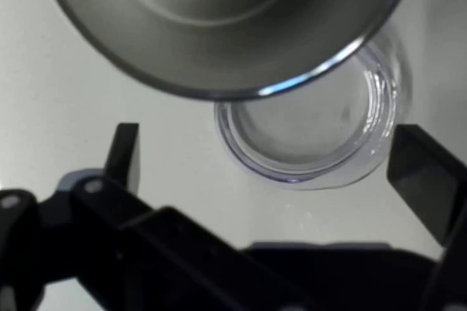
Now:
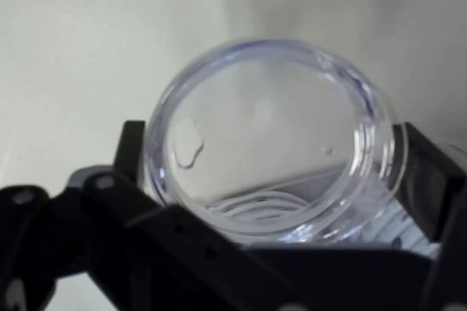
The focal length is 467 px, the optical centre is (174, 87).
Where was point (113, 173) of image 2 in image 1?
on the gripper
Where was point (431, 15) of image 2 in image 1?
out of view
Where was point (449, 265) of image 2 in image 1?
on the gripper
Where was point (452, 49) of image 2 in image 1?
out of view
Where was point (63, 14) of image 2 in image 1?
hidden
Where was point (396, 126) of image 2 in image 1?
on the gripper
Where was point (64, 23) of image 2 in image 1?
hidden
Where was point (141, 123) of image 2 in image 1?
on the gripper
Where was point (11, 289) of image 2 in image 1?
on the gripper
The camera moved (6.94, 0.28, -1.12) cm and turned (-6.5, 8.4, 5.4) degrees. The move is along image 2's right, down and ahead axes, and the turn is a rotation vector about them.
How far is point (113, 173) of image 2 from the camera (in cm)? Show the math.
Same point in image 1: it moves with the camera, so can't triangulate
Depth ≈ 11.9 cm
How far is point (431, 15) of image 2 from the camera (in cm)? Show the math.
Same point in image 1: out of view, so can't triangulate
Depth ≈ 25.7 cm
